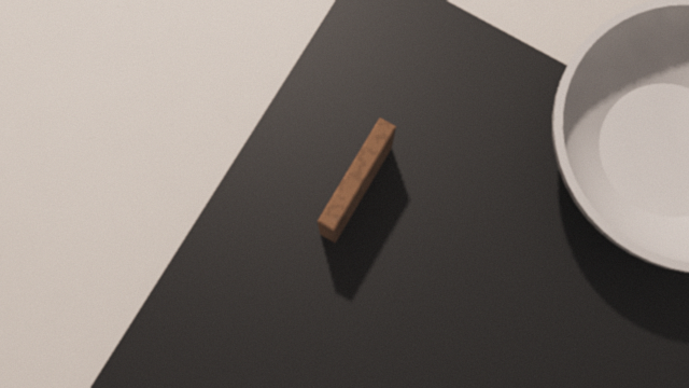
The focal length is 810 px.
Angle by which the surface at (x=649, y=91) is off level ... 1°
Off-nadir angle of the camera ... 12°
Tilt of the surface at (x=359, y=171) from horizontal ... 1°
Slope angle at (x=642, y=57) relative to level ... 38°
